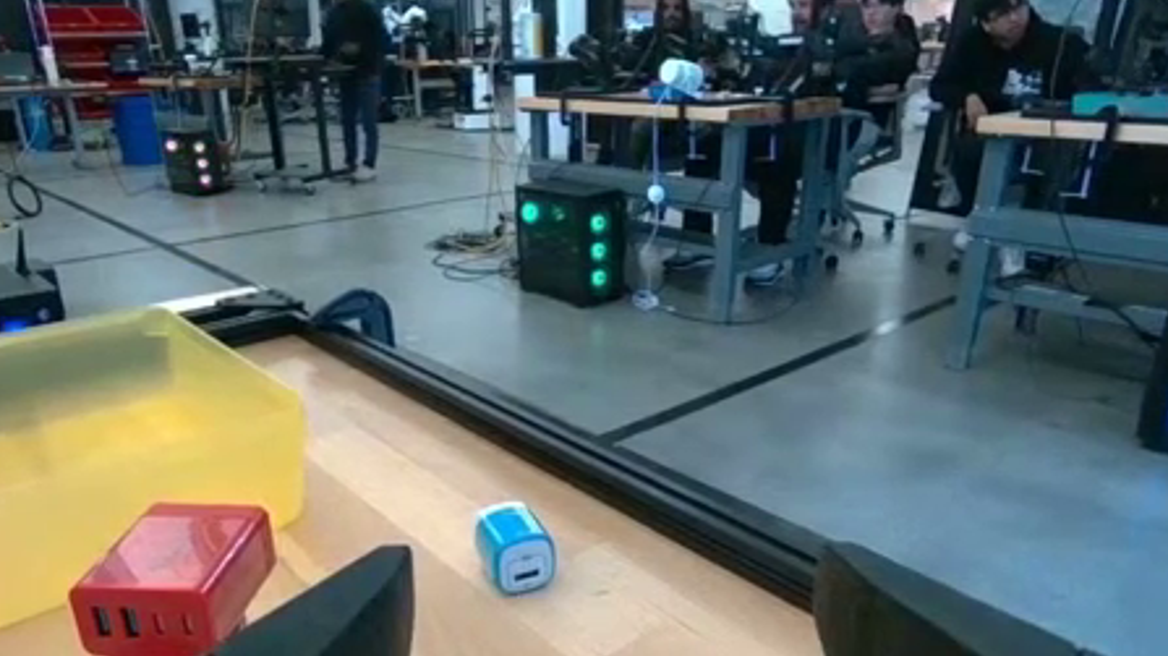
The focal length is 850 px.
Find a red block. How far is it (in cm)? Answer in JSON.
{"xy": [163, 597], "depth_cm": 26.3}
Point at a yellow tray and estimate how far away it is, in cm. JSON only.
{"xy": [64, 424], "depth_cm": 58.3}
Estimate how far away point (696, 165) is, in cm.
334.5
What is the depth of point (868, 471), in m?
2.209
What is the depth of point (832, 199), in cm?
358.9
